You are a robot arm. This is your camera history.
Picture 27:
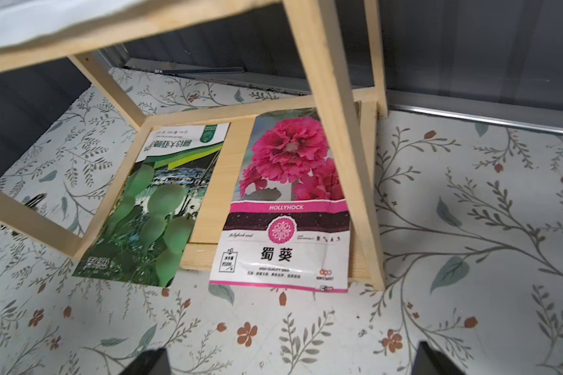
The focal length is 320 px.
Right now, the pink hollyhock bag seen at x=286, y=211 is 0.177 m from the gripper tips.
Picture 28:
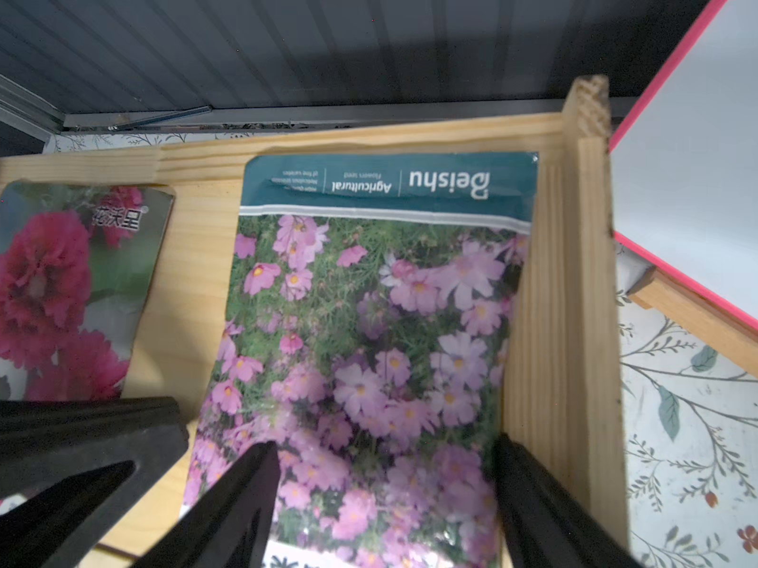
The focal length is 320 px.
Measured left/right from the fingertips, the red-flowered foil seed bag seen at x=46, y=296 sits 0.166 m to the left.
